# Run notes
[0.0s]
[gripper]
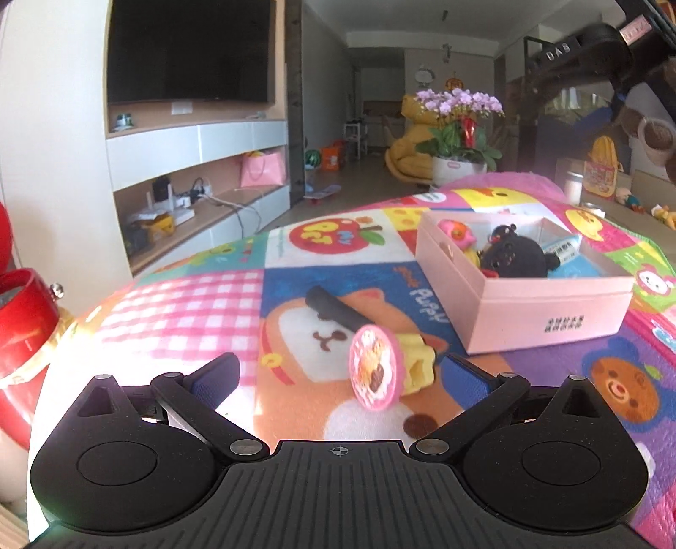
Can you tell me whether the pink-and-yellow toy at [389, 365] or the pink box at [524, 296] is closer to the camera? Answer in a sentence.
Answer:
The pink-and-yellow toy is closest.
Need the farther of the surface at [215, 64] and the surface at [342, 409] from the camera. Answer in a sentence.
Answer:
The surface at [215, 64] lies farther out.
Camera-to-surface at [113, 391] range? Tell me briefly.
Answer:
72 millimeters from the camera.
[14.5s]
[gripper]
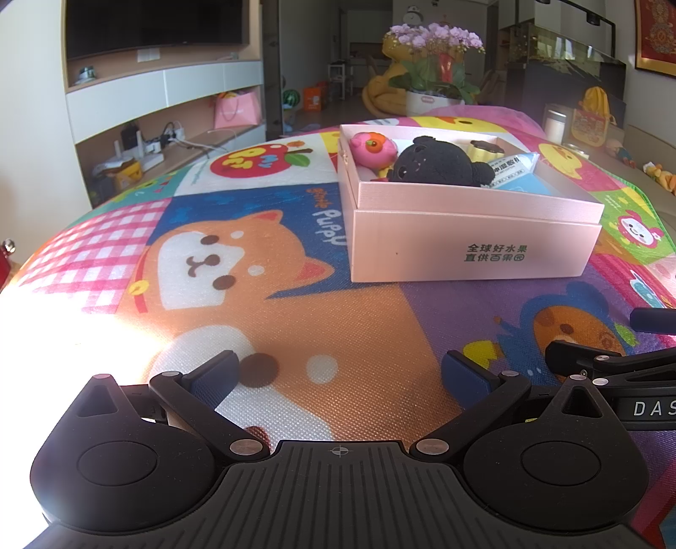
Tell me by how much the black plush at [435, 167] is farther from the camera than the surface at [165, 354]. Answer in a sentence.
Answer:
The black plush at [435, 167] sits 42 millimeters further back.
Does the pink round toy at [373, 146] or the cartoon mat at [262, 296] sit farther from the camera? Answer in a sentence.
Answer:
I'd go with the pink round toy.
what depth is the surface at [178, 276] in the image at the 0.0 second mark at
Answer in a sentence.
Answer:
I'd say 369 millimeters.
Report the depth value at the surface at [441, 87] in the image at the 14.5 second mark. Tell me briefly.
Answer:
Looks like 1044 millimeters.
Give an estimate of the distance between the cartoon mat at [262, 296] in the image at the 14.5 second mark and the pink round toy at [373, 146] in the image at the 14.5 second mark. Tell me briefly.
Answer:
About 169 millimeters.
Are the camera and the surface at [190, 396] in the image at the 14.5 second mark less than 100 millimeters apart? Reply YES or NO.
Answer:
YES
